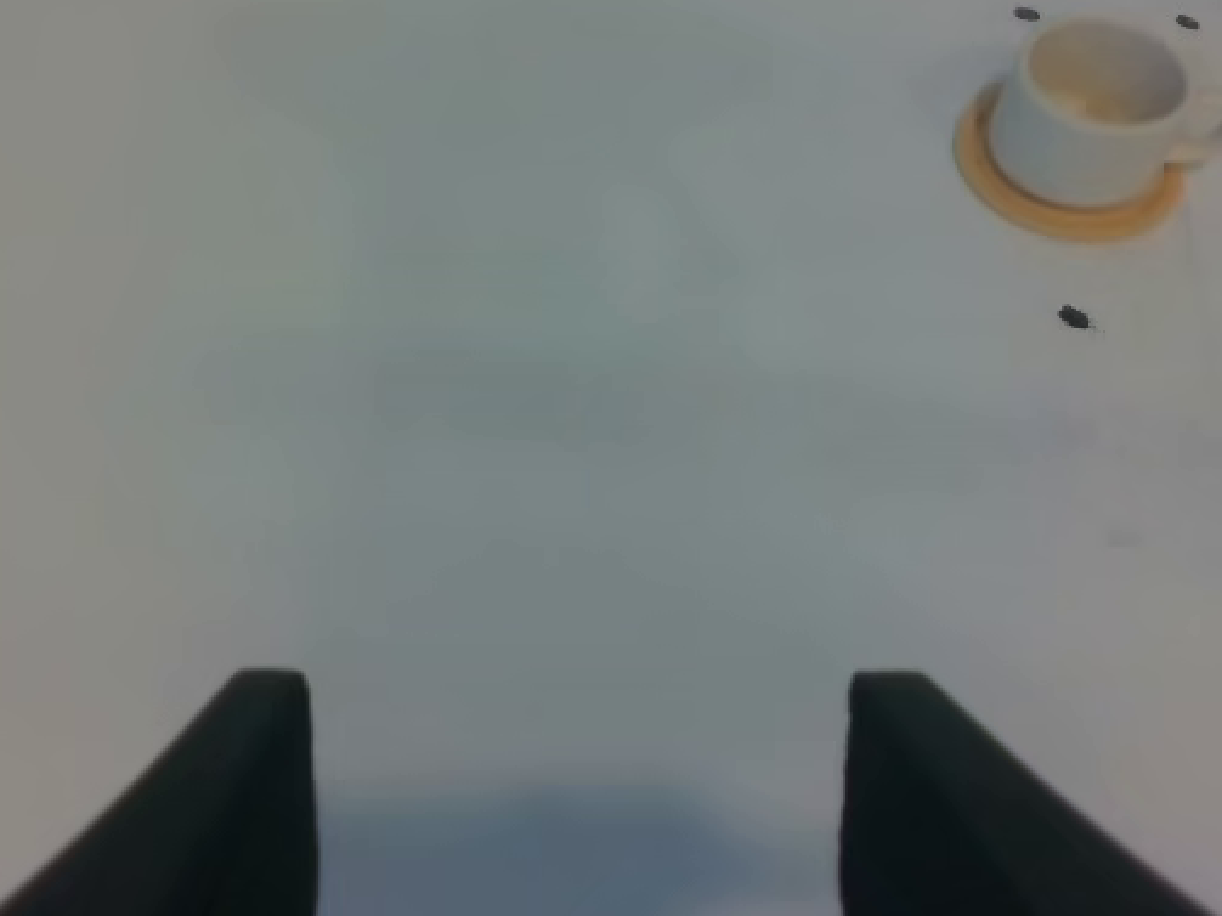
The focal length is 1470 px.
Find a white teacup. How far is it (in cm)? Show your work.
Location: (1101, 103)
Edges: (1068, 206), (1158, 39)
Size in pixels = √((1158 − 1068)² + (206 − 39)²) = 190 px
Actual size ≈ 5.7 cm
Depth = focal length × actual size ÷ size in pixels = 1470 × 5.7 ÷ 190 = 44.1 cm
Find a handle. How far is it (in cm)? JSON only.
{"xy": [1213, 122], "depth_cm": 46.3}
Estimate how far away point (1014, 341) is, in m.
0.41
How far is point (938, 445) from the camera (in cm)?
39.2
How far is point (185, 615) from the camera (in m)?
0.36
